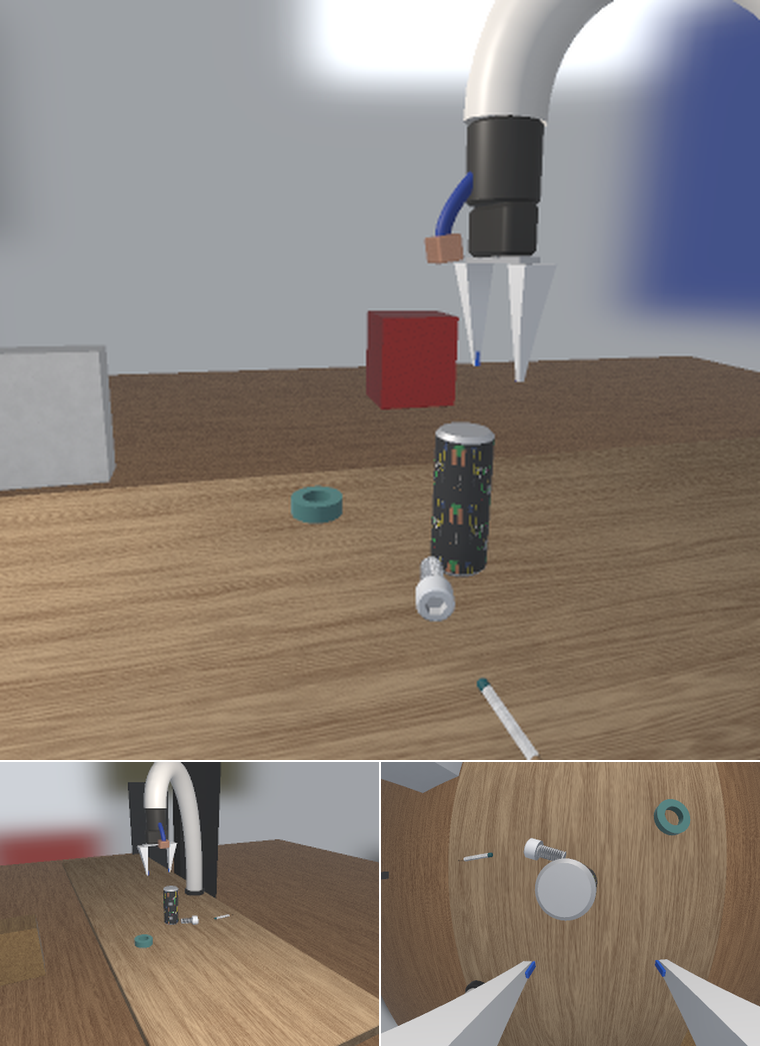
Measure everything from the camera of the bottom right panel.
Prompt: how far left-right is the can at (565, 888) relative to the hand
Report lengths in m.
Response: 0.024 m left.

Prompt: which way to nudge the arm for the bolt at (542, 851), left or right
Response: Left.

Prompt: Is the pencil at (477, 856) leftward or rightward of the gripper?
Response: Left.

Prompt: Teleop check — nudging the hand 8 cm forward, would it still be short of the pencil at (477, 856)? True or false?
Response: True.

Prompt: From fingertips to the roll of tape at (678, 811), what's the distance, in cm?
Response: 26.6 cm.

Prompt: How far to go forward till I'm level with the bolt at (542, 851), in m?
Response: 0.156 m.

